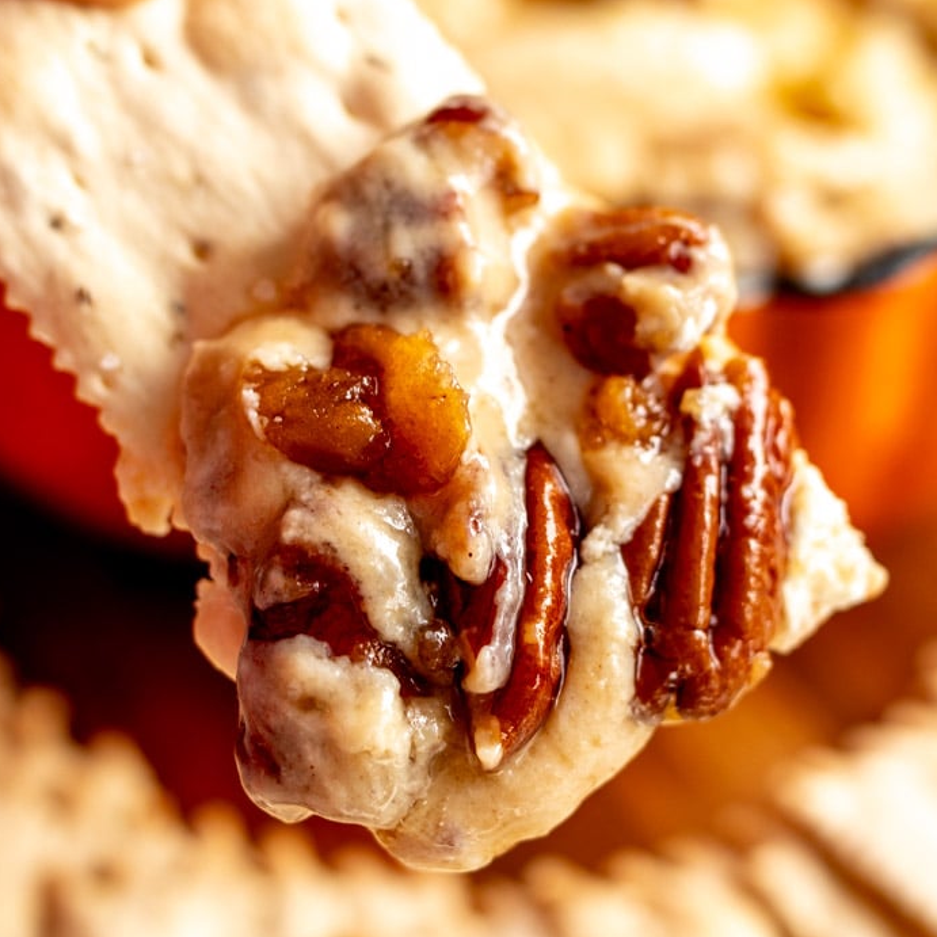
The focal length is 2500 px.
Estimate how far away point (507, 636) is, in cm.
15.5
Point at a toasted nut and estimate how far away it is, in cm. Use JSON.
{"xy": [716, 551], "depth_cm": 16.0}
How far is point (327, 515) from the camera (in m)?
0.155
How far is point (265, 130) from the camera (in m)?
0.172
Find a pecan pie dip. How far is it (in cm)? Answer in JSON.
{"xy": [494, 495], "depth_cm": 15.6}
